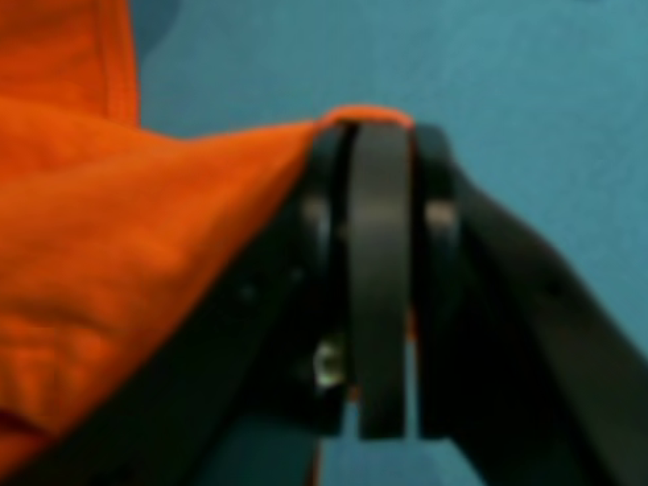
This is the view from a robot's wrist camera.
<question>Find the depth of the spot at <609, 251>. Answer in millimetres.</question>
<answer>213 millimetres</answer>
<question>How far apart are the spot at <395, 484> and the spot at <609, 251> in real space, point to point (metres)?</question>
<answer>0.096 metres</answer>
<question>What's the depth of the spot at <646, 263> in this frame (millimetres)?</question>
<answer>212 millimetres</answer>
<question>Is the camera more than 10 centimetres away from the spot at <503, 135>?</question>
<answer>Yep</answer>
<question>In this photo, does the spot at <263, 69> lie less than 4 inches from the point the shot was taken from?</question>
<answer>Nope</answer>
